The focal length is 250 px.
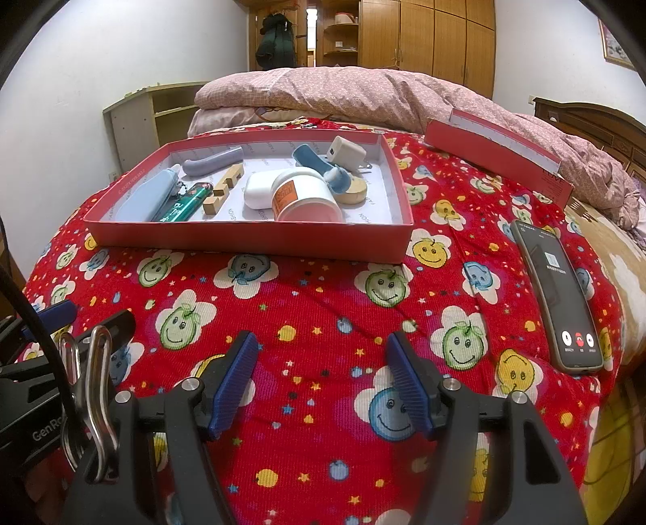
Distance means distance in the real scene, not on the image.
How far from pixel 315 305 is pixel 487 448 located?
0.123 m

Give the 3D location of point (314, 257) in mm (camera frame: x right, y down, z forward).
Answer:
(-6, -9, 160)

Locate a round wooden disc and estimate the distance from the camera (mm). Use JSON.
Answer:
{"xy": [355, 192], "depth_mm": 191}

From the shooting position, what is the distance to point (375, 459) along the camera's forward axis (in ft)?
0.273

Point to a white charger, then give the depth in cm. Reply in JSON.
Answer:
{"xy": [347, 154], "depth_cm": 22.0}

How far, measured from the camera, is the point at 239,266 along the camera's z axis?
15.3 cm

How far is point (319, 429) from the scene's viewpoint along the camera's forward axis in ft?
0.305

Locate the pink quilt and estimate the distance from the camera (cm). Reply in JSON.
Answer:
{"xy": [363, 93], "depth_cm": 60.5}

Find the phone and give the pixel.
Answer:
[559, 299]

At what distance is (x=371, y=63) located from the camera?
6.440 feet

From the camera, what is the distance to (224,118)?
66.3 centimetres

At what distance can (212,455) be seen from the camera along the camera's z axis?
79 millimetres

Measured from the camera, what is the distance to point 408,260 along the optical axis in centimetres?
16.3

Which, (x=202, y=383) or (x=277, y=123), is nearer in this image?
(x=202, y=383)

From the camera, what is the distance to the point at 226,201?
0.203 meters

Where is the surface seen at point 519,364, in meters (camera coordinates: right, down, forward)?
(0.110, 0.052, 0.100)

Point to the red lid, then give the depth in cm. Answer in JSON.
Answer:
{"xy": [497, 158], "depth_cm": 29.3}

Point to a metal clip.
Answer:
[95,388]

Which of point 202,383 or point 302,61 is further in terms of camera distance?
point 302,61

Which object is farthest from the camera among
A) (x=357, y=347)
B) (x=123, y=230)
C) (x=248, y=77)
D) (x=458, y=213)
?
(x=248, y=77)

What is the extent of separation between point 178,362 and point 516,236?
0.289 meters

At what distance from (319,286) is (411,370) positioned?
0.251ft

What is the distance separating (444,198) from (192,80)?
242.7 centimetres
